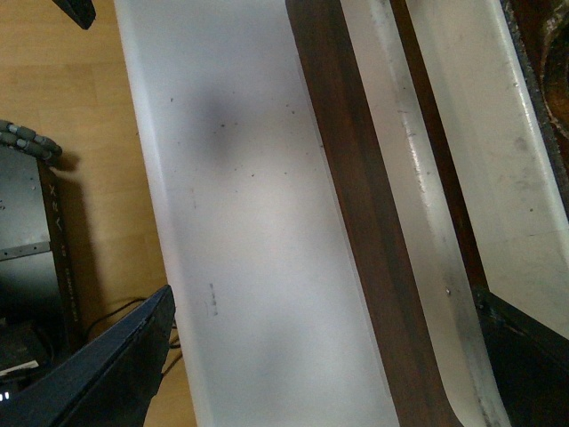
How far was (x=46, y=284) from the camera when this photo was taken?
2.429ft

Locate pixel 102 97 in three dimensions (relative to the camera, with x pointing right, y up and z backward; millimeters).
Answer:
(-509, 337, -982)

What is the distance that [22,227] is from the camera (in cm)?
74.9

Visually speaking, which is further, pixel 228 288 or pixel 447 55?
pixel 228 288

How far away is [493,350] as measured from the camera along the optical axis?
8.9 centimetres

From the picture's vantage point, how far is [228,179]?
0.247 meters

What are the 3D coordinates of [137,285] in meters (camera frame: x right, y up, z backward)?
(-0.392, -0.179, -0.939)

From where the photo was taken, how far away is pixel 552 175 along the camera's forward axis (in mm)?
92

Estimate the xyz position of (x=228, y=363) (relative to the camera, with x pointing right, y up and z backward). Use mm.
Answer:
(-36, -94, -227)

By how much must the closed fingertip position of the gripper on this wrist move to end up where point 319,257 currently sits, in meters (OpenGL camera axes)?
(0.017, -0.006, -0.155)

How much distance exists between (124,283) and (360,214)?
0.860 metres

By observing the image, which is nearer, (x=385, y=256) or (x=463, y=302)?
(x=463, y=302)

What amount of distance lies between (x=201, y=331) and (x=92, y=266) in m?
0.819

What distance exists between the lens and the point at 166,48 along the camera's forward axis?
252mm

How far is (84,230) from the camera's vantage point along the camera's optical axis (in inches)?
36.21

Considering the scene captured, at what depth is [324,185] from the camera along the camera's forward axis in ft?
0.872

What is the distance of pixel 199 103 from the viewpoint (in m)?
0.251

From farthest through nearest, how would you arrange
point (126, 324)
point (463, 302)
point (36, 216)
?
point (36, 216) > point (463, 302) > point (126, 324)

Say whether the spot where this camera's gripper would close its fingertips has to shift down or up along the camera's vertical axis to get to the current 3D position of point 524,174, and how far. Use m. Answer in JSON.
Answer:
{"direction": "up", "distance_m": 0.035}

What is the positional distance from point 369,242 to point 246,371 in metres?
0.116

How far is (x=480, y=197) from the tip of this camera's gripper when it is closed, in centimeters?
6.4

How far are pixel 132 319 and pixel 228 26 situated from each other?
25.2 cm

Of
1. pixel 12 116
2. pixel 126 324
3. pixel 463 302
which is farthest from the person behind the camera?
pixel 12 116

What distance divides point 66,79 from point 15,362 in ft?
2.388

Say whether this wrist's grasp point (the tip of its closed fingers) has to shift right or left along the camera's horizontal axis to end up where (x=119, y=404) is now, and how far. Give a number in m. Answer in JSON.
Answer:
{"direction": "left", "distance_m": 0.042}

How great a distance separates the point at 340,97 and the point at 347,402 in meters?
0.205

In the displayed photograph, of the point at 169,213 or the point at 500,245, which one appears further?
the point at 169,213
